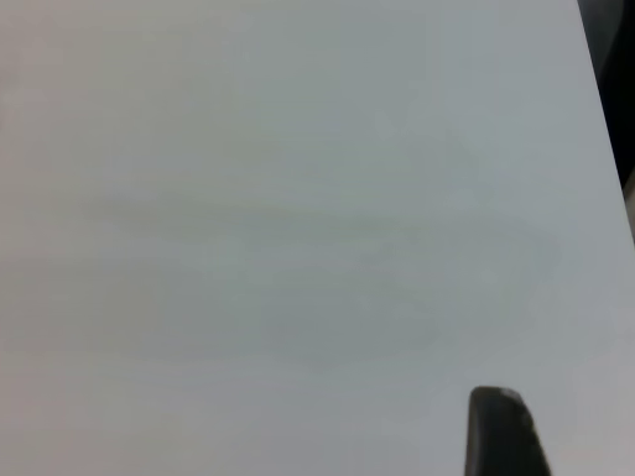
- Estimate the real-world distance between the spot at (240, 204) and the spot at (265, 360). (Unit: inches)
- roughly 4.7 in
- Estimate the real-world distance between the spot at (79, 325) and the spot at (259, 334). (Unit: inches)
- roughly 4.5 in
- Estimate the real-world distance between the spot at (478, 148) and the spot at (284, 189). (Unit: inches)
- roughly 6.1 in
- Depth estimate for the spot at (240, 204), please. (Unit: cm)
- roughly 54.0 cm
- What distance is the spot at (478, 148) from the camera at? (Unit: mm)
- roughly 579 mm
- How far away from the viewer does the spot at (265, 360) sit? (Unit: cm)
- roughly 48.5 cm
